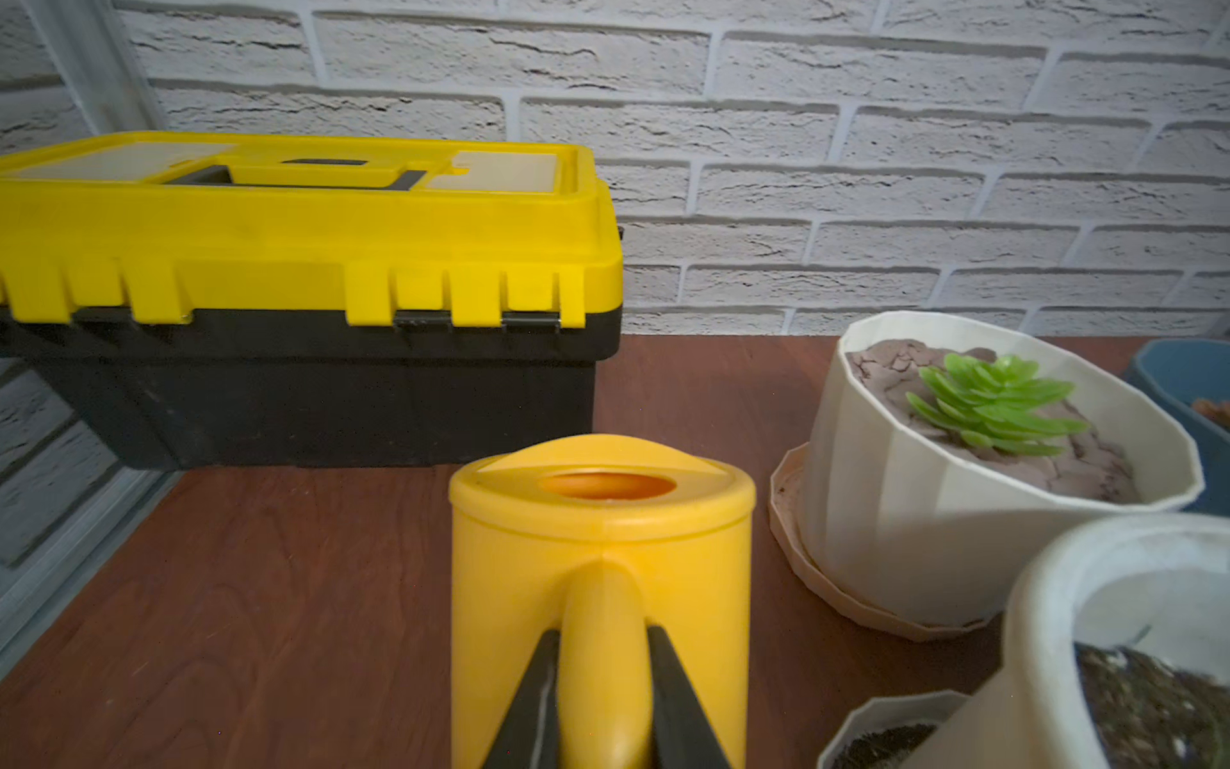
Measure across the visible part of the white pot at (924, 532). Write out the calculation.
Physical span ≈ 14.8 cm
Edges: (960, 625), (1040, 340)
Span in pixels = sqrt((1040 - 960)^2 + (625 - 340)^2) = 296 px
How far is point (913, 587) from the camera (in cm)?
20.3
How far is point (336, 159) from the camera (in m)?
0.267
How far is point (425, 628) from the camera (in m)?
0.230
